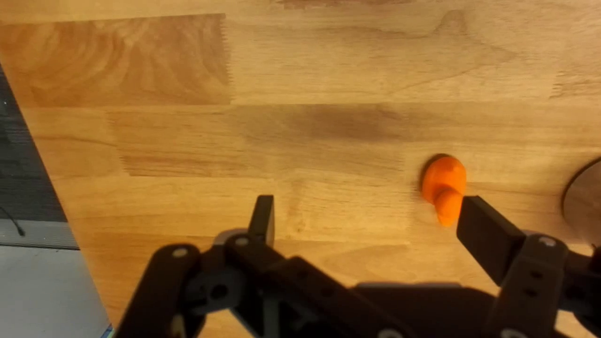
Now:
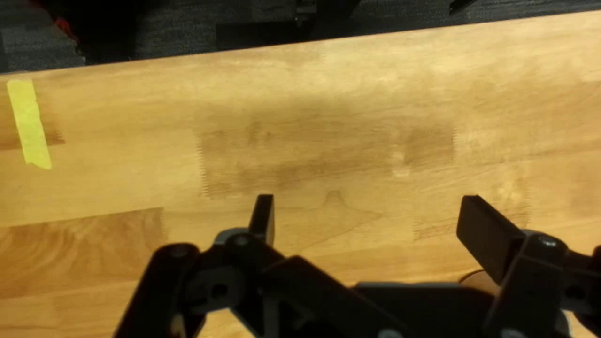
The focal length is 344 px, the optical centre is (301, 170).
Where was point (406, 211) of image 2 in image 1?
[548, 52]
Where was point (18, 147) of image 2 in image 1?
out of view
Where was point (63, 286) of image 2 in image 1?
[114, 100]
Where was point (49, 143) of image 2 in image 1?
out of view
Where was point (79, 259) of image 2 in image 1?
[128, 71]
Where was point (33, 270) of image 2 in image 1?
[81, 77]
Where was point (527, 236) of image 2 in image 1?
on the gripper
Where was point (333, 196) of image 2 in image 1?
[446, 19]
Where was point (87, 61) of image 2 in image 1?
out of view
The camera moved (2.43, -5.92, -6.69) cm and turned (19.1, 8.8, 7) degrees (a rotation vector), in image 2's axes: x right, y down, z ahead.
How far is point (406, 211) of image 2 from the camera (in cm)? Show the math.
Match in image 1: (548, 52)
Lens distortion: small
Without the rotation = (548, 52) rotated by (-19.1, -8.8, -7) degrees = (456, 154)
Disparity in y = 154 − 211 = -57 px
Pixels from centre = 154 − 170 = -16 px
Depth = (focal length × move down − pixels from centre × move ahead) / disparity = (344 × (-5.92) − (-16) × (-6.69)) / (-57) = (-2036.48 − 107.04) / (-57) = -2143.52 / (-57) = 37.6 cm
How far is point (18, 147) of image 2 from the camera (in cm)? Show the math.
Match in image 1: out of view, so can't triangulate
Depth ≈ 34.8 cm
